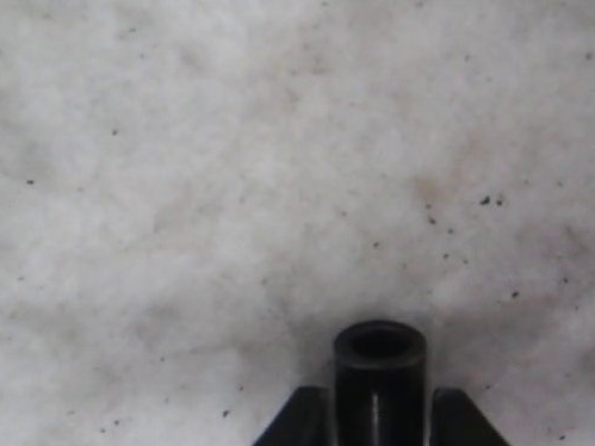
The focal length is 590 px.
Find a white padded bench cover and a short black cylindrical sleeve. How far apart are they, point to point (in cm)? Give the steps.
White padded bench cover: at (166, 178), depth ≈ 10.5 cm
Short black cylindrical sleeve: at (380, 410), depth ≈ 10.6 cm
Offset in the image plane ≈ 5.7 cm
Depth offset = 10.6 − 10.5 = 0.1 cm
Distance = √(offset in the image plane² + depth offset²) = √(5.7² + 0.1²) = 5.7 cm
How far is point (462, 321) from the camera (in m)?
0.120
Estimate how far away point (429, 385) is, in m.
0.125
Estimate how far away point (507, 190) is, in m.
0.110
